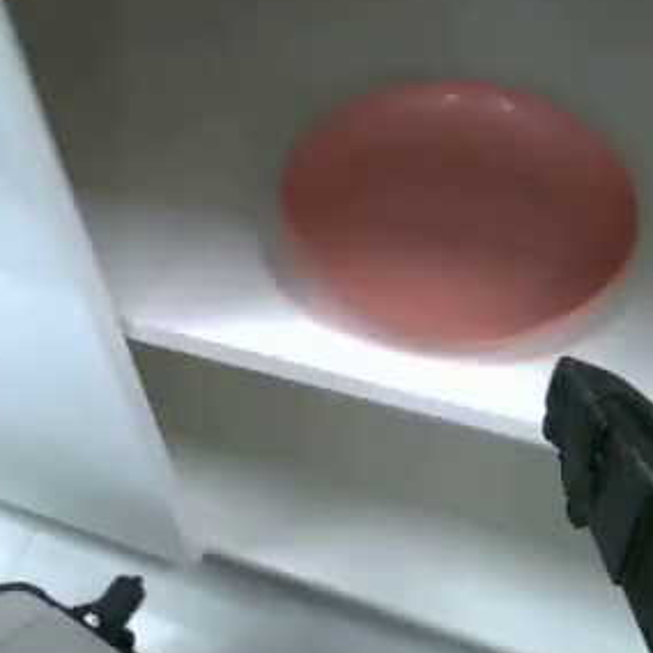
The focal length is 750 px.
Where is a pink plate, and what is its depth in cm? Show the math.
Pixel: (458, 194)
Edge pixels: (288, 237), (632, 188)
Size in the image = sqrt((632 - 288)^2 + (237 - 188)^2) = 347 px
Real size: about 14.7 cm
Depth = focal length * real size / size in the image = 750 * 14.7 / 347 = 31.8 cm
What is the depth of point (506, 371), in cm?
30.9
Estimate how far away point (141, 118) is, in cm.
42.9
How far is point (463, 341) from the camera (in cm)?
30.7
